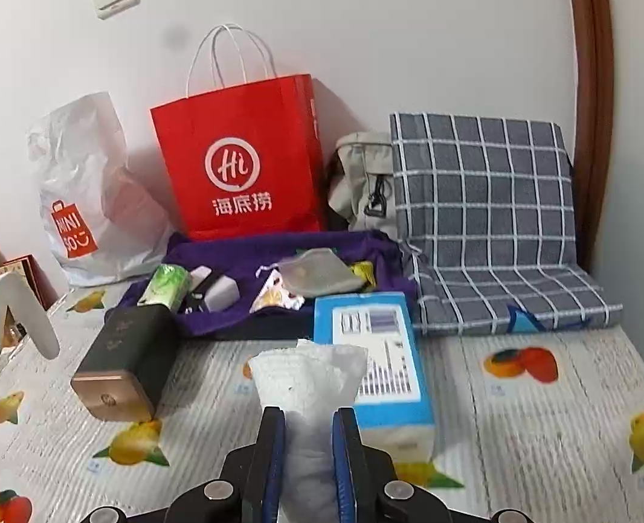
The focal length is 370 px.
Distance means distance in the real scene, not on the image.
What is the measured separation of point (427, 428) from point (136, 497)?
244 mm

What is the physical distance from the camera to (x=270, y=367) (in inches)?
5.58

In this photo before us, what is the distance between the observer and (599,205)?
0.549 m

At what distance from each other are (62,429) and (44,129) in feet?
1.421

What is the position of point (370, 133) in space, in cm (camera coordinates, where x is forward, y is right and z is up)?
(50.6, 6.8, 18.3)

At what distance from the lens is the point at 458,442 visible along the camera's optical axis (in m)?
0.263

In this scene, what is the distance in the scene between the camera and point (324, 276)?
17.15 inches

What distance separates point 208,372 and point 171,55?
1.763 ft

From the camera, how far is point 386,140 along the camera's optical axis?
1.642ft

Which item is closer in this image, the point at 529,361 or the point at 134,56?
the point at 529,361

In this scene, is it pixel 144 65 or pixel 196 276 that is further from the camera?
pixel 144 65

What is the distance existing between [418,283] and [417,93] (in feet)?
1.127

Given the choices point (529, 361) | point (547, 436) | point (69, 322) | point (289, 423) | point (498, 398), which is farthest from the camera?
point (69, 322)

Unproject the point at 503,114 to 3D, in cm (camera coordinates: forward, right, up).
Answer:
(56.0, 31.2, 26.8)

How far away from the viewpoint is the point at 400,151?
1.506 feet

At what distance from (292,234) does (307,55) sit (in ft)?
0.995

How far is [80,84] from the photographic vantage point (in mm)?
564

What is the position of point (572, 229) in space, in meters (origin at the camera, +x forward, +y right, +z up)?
(0.452, 0.361, 0.061)

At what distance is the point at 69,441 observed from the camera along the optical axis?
28.9 cm

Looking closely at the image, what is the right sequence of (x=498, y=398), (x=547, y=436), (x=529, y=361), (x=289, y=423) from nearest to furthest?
(x=289, y=423) < (x=547, y=436) < (x=498, y=398) < (x=529, y=361)

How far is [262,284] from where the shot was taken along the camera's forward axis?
50.2 centimetres

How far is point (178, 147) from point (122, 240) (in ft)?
0.568

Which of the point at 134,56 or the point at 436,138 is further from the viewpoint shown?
the point at 134,56
